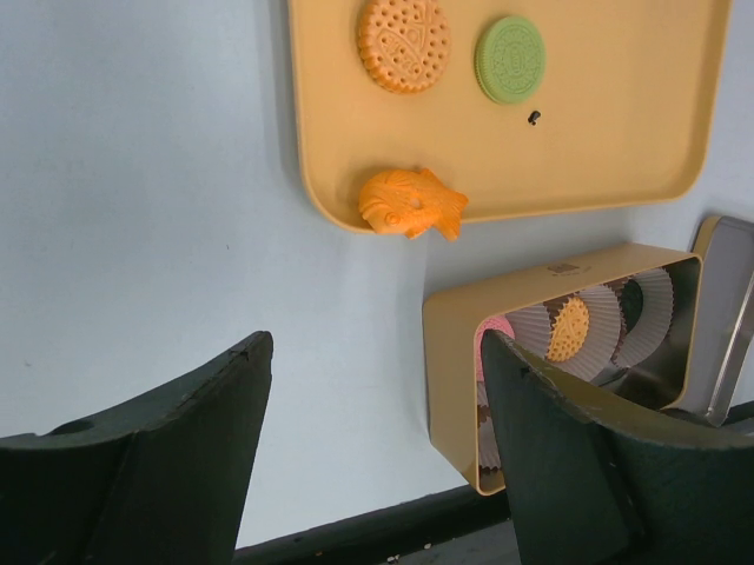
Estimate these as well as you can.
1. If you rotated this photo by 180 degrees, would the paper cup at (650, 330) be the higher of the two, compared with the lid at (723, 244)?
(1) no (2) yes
2
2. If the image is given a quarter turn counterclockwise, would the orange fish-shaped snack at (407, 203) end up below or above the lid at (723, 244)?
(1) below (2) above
1
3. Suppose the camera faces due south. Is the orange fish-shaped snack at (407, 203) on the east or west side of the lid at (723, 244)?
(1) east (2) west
1
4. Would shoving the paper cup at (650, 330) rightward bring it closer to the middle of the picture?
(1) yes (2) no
2
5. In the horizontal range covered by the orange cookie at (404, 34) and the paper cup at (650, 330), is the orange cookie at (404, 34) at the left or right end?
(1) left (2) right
1
